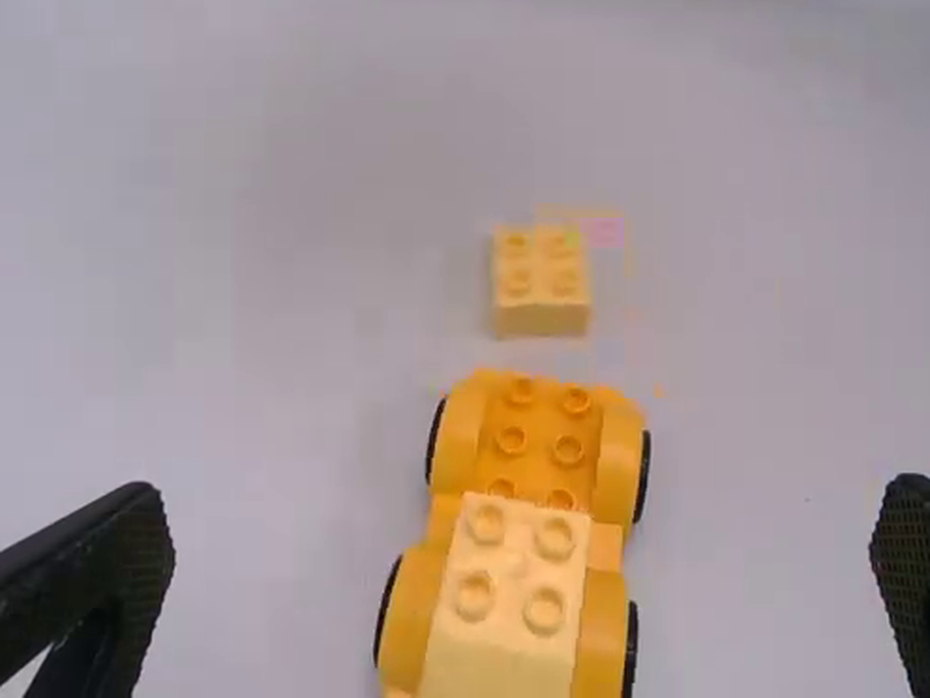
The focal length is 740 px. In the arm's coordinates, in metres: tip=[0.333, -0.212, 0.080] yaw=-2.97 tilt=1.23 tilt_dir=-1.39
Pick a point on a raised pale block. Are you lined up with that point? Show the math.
Raised pale block: pixel (510, 595)
Where the gripper would land if it went straight down: (536, 687)
Offset right in the image ≈ -0.006 m
Offset up in the image ≈ 0.017 m
Image right, in the arm's axes = (cos(yaw), sin(yaw)) = (cos(-2.97), sin(-2.97)) = (-0.985, -0.171)
Image up, in the arm's axes = (-sin(yaw), cos(yaw)) = (0.171, -0.985)
Move = offset right · image right + offset up · image up = -0.006 · (-0.985, -0.171) + 0.017 · (0.171, -0.985) = (0.009, -0.016) m
Goal = tip + move = (0.333, -0.212) + (0.009, -0.016) = (0.342, -0.228) m
Length of the move = √(0.009² + (-0.016)²) = 0.018 m
Lined up (within 0.02 m)? 0.018 < 0.02, so yes
